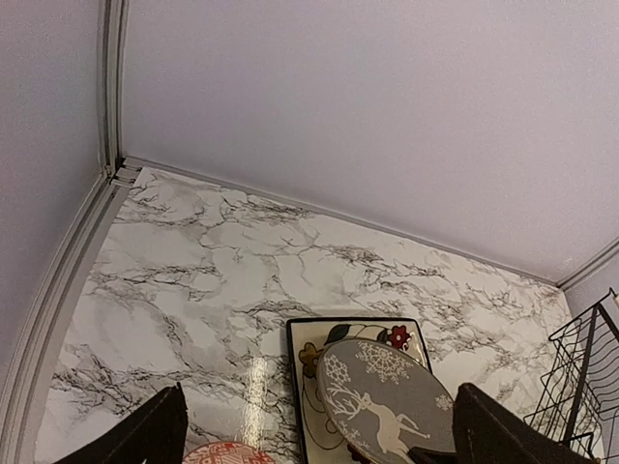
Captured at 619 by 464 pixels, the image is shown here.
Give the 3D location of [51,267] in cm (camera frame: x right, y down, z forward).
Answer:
(-36.1, 3.9, 34.5)

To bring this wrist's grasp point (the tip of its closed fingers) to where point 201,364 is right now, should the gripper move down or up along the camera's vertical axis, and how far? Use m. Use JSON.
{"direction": "down", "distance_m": 0.095}

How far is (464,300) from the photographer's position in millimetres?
580

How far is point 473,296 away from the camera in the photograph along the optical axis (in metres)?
0.598

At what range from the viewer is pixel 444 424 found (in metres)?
0.352

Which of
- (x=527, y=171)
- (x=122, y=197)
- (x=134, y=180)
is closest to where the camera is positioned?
(x=122, y=197)

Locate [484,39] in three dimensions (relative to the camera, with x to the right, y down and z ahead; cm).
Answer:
(22.4, -26.5, 33.9)

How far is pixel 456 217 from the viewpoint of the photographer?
606 mm

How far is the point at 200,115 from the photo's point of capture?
0.447 metres

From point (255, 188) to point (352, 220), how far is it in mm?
181

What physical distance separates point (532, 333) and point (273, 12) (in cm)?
78.4

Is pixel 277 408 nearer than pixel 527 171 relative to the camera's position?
Yes

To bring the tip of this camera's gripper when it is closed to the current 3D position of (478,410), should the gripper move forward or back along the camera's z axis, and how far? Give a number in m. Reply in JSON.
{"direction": "back", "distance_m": 0.018}

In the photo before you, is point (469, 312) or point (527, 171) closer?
point (527, 171)

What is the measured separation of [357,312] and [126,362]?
324 mm

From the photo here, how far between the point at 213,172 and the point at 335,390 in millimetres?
396

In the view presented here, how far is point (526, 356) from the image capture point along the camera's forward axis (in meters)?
0.556

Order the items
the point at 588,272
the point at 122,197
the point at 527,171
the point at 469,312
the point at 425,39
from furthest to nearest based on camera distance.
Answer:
the point at 588,272 → the point at 469,312 → the point at 527,171 → the point at 122,197 → the point at 425,39

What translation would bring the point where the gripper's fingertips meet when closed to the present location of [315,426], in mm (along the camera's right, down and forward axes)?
(-1, 166, 244)

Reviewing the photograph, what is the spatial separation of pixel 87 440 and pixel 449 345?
536 mm

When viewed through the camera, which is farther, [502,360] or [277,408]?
[502,360]

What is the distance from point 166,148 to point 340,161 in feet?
0.953

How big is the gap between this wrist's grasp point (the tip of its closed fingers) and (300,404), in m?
0.285

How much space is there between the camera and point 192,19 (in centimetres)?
33.3

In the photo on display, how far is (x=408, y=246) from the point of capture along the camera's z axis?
60.8 cm

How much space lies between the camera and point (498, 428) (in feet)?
0.208

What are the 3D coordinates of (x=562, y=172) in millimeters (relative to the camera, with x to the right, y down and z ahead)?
(477, -127, 498)
